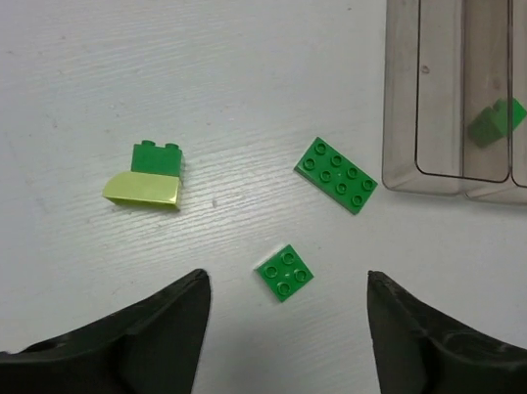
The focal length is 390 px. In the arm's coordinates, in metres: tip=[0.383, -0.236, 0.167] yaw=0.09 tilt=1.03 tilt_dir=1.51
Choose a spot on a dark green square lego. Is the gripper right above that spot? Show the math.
Dark green square lego: at (285, 274)
Going straight down, the gripper lands at: (247, 282)
Error right in the picture ~ 0.026 m
Error up in the picture ~ 0.007 m
Picture right, in the arm's axes = (cos(yaw), sin(yaw)) = (cos(0.09), sin(0.09)) = (0.996, 0.090)
Picture up, in the arm's axes = (-sin(yaw), cos(yaw)) = (-0.090, 0.996)
Move = error right * picture right + error up * picture up = 0.026 * (0.996, 0.090) + 0.007 * (-0.090, 0.996) = (0.025, 0.009) m
Goal = tip + move = (0.383, -0.236) + (0.025, 0.009) = (0.408, -0.227) m
Distance to move = sqrt(0.025**2 + 0.009**2) = 0.027 m
Lined up (within 0.02 m)? 0.027 >= 0.02, so no
